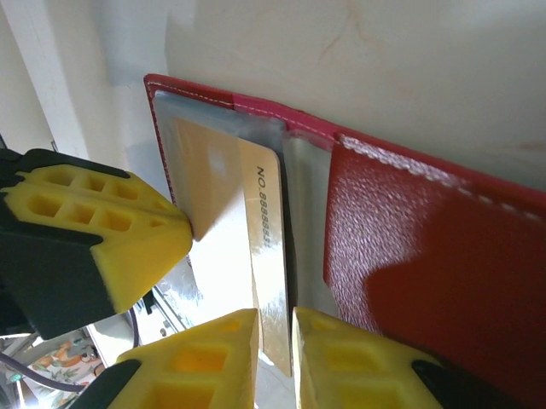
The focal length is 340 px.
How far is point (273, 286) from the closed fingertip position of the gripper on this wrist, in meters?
0.016

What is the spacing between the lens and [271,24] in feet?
0.264

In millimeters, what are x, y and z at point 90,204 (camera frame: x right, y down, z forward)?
(-69, 0, 126)

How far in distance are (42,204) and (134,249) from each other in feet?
0.124

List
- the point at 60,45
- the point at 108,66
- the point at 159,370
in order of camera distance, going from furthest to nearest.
the point at 60,45 → the point at 108,66 → the point at 159,370

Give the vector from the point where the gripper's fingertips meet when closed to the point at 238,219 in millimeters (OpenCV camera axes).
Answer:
(-12, -29, 18)

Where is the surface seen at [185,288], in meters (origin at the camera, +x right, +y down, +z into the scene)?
(-0.059, 0.058, 0.229)

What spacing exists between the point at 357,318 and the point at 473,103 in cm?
5.7

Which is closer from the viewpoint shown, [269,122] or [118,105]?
[269,122]

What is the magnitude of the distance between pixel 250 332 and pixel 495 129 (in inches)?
2.41

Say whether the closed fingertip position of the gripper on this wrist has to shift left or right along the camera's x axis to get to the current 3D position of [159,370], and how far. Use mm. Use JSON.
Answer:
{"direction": "left", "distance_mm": 21}

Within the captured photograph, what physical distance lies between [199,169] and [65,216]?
0.050 metres

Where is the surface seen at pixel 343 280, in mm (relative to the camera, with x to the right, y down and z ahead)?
(19, 20, 86)

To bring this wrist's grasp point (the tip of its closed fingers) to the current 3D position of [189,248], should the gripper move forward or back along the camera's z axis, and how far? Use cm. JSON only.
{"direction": "forward", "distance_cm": 5.2}

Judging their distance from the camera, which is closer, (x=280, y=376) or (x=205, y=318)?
(x=280, y=376)

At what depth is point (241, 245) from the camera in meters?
0.117

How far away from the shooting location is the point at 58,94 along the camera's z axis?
373mm

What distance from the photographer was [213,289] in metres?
0.162

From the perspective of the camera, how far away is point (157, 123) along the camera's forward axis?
14.0 centimetres

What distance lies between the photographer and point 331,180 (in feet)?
0.252

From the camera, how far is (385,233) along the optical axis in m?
0.069

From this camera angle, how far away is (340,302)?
9.0 centimetres

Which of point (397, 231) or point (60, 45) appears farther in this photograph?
point (60, 45)

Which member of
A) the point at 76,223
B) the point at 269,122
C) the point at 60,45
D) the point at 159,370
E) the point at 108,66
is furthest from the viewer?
the point at 60,45

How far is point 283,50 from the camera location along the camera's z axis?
0.080m

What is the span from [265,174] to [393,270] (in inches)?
1.56
